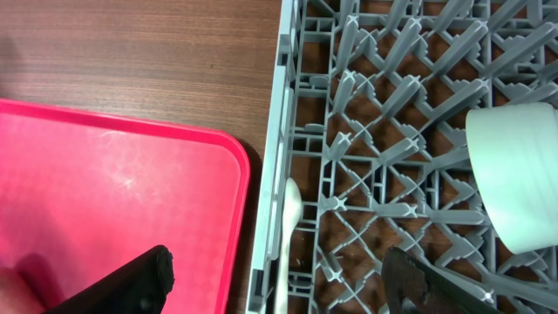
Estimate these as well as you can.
Q: What's the lateral misalignment of the white spoon @ x=290, y=214 relative to the jaws?
A: That's 1.2 cm to the right.
Q: Please estimate how far the white spoon @ x=290, y=214 lies ahead of the gripper tips along its pointing axis.
A: About 14.3 cm along the axis.
